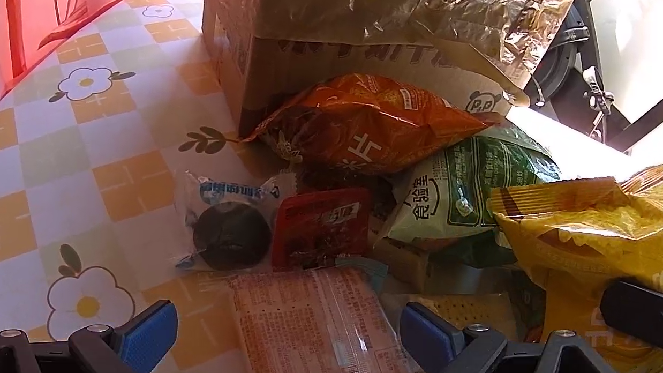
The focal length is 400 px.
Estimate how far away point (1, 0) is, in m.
0.293
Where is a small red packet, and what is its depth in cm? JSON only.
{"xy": [322, 225], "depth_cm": 23.2}
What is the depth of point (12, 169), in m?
0.261
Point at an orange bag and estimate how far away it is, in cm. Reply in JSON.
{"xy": [370, 124], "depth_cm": 21.0}
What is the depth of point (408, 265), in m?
0.246
